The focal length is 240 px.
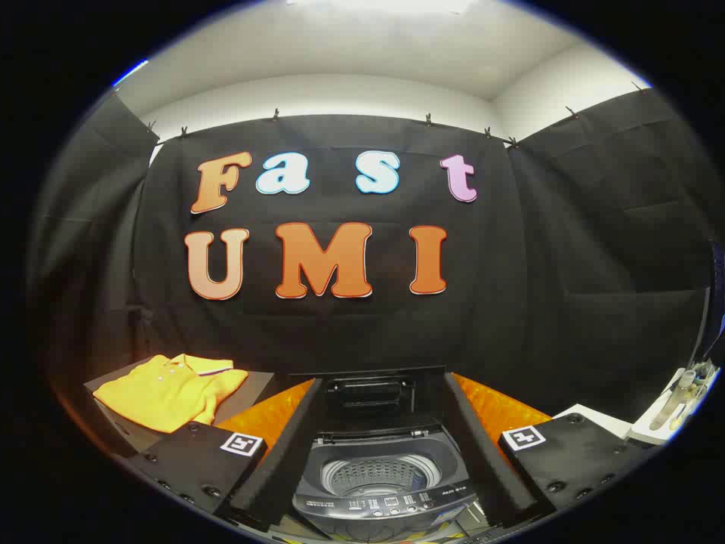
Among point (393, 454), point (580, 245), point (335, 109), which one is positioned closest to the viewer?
point (393, 454)

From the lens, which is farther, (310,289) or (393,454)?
(310,289)

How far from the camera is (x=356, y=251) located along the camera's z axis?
918 mm

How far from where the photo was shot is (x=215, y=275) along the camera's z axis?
0.854m

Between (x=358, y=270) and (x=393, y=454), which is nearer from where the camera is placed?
(x=393, y=454)

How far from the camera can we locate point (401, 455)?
44.6cm

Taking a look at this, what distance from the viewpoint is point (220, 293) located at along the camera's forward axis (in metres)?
0.854

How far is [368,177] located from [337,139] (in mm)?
279

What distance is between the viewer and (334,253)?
0.907m

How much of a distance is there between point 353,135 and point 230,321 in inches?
42.06

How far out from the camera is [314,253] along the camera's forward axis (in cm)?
89.9

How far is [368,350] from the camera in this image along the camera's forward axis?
0.911 metres

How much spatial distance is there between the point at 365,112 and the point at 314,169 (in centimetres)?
52.9

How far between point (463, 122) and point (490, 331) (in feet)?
4.655

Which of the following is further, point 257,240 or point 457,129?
point 457,129

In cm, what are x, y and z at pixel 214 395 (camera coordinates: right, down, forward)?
(-29.0, 26.5, 33.8)

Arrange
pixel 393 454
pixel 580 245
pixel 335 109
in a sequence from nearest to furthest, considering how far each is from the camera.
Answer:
1. pixel 393 454
2. pixel 580 245
3. pixel 335 109

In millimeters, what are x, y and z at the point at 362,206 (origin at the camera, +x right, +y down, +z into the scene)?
(-5, -297, 936)

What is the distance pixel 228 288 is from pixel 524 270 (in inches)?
53.35

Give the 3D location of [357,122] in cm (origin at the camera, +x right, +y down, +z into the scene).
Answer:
(-4.3, -84.0, 97.0)

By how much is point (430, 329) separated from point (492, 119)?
169.9cm

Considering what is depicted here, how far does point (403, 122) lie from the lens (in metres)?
1.000

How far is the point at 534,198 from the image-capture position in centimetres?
100.7
